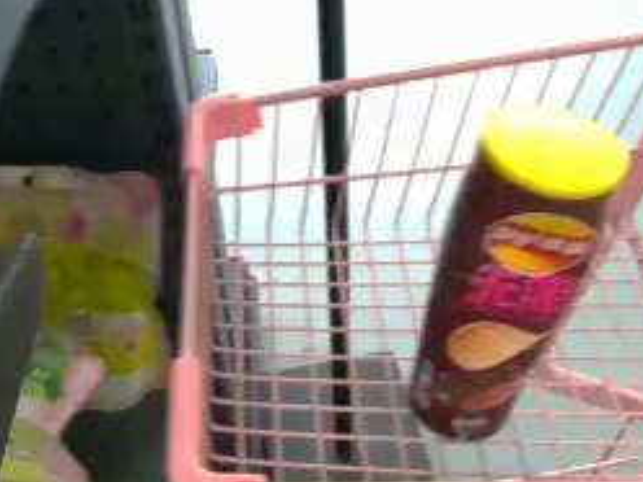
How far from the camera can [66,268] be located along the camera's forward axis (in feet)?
1.647

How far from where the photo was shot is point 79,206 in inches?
19.21

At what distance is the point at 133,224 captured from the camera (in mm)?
491

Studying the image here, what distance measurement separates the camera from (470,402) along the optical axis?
0.438 metres

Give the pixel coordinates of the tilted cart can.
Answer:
(517, 283)

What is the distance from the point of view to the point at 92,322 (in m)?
0.514

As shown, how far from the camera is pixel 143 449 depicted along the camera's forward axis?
535 mm

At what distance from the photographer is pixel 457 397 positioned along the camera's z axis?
43.9cm

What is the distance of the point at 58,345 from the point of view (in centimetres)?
49.9
